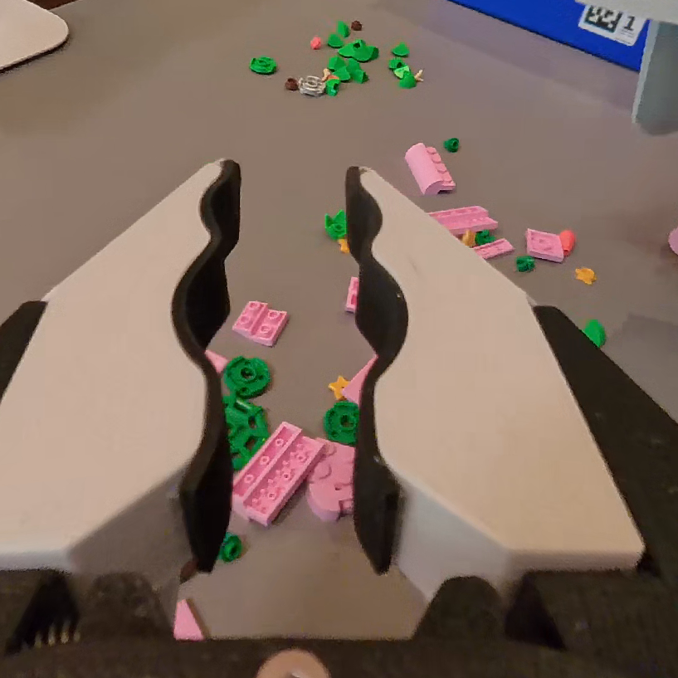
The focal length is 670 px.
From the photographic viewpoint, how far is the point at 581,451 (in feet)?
0.255

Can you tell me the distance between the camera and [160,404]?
8.0 centimetres

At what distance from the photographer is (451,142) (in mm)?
359

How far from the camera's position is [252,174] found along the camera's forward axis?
0.321m

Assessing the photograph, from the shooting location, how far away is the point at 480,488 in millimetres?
74

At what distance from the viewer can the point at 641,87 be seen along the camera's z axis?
207 millimetres

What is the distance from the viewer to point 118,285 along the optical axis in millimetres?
96
